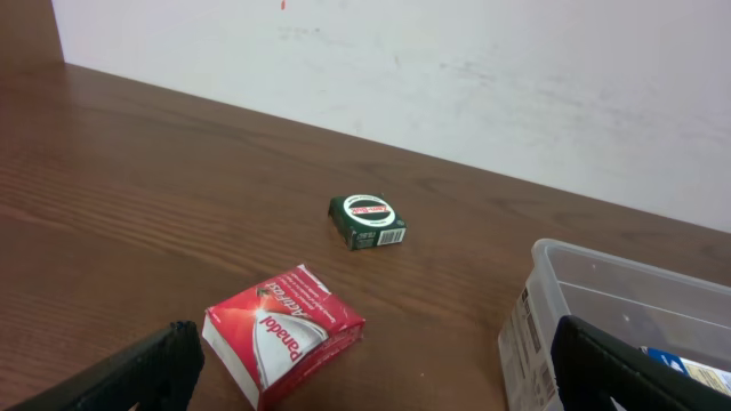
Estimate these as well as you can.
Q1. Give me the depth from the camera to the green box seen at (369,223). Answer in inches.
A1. ~14.8 in.

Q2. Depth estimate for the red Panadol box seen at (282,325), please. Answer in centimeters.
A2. ~24.1 cm.

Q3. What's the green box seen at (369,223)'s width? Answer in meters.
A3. ~0.068 m.

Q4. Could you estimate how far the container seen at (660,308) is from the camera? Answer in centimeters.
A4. ~29.5 cm.

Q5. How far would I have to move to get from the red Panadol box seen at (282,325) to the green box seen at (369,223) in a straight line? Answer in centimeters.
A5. ~15.8 cm.

